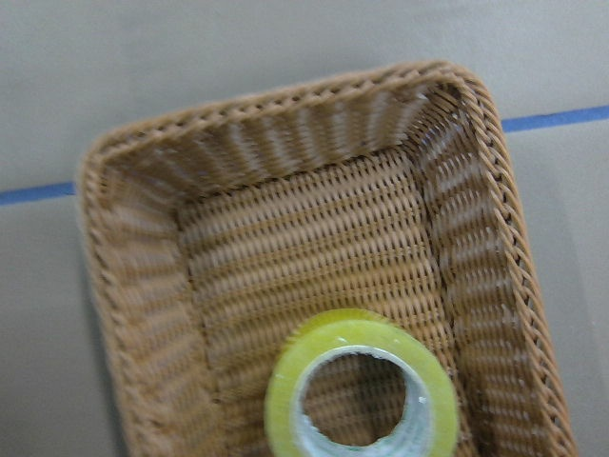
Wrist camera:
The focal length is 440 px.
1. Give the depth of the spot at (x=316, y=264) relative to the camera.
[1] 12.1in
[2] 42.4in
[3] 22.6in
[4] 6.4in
1
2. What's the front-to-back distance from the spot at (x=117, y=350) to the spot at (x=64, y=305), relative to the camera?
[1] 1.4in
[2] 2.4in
2
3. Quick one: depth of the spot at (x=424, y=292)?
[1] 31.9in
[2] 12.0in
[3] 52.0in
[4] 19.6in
2
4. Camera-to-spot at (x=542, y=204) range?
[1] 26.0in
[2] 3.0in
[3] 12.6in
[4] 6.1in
3
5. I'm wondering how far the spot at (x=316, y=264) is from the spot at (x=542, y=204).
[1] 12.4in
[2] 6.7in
2
